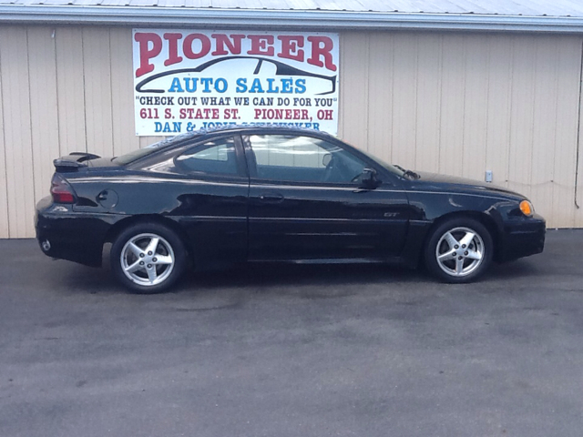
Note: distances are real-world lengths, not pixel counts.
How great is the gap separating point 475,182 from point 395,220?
113cm

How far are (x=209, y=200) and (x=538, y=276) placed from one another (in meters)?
3.40

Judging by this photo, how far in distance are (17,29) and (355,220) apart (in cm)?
491

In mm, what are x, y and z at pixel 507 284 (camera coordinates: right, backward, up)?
(2079, -7379, -635)

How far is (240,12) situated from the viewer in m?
8.94

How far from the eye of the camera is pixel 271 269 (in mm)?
7984

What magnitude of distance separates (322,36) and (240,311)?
4.43 metres

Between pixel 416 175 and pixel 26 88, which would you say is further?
pixel 26 88

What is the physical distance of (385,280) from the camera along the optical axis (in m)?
7.48

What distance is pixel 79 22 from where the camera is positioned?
352 inches

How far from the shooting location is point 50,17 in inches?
346

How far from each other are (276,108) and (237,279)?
2803 mm

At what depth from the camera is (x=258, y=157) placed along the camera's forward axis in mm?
7055

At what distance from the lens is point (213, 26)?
9.24 meters

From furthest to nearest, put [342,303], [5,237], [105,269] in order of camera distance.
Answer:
1. [5,237]
2. [105,269]
3. [342,303]

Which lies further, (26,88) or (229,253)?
(26,88)

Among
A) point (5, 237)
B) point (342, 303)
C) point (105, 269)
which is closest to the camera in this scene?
point (342, 303)

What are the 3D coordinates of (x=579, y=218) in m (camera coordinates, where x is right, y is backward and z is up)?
(3.86, -10.28, -0.01)

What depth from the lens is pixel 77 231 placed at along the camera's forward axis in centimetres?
674

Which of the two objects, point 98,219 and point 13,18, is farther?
point 13,18

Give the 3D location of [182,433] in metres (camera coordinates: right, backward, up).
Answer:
(-0.58, -4.11, -1.15)

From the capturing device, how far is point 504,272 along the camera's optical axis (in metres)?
7.91

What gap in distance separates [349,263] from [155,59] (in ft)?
12.4
